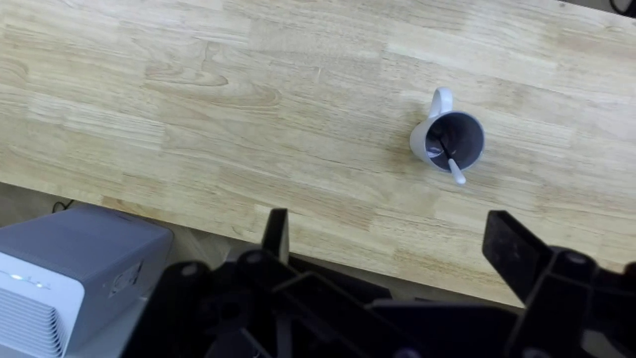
Report the depth value at the mug @ (420, 141). Answer in a sentence.
The z-distance from the camera to the mug @ (420, 141) is 52.3 cm.

Point (497, 150) — depth? Answer in a sentence.
Point (497, 150) sits 62.4 cm from the camera.

I want to know how far point (225, 62) is from the camera. Answer in a sentence.
As far as I can tell, point (225, 62) is 61.9 cm from the camera.

How far is point (394, 170) from where the picture was taken? Answer in a sentence.
The depth of point (394, 170) is 63.3 cm.

Tell me how far into the scene point (440, 281) sits, measured from the camera. Answer in a sentence.
From the lens, point (440, 281) is about 65.8 cm away.

